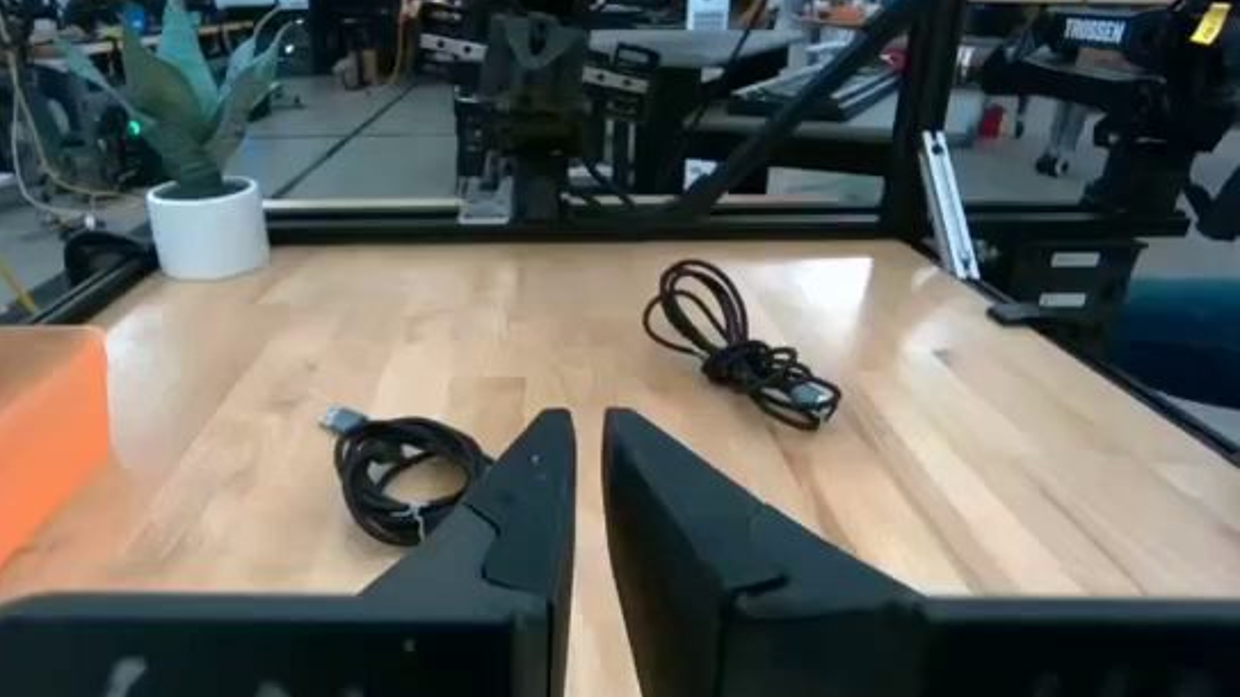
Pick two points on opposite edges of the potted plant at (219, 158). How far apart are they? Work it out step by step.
True size ≈ 25.9 cm
Edges: (164, 10), (261, 267)
Apparent size = √((261 − 164)² + (267 − 10)²) = 275 px
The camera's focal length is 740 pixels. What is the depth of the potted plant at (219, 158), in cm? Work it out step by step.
Distance = focal length × true size ÷ apparent size = 740 × 25.9 ÷ 275 = 69.7 cm
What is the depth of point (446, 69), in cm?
56.3
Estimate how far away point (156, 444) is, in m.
0.43
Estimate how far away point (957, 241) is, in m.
0.67
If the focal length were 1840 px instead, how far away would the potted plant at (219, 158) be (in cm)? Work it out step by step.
Distance = focal length × true size ÷ apparent size = 1840 × 25.9 ÷ 275 = 173.3 cm
